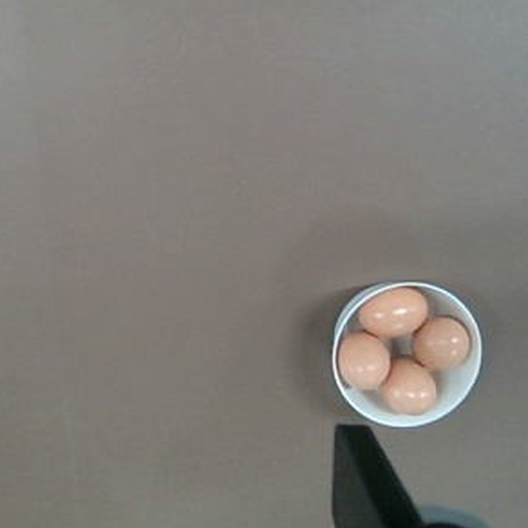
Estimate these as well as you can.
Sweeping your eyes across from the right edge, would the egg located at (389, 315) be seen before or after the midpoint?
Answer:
Before
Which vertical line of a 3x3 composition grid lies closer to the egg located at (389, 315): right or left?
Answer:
Right
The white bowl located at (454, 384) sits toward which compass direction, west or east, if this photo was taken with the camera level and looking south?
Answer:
West
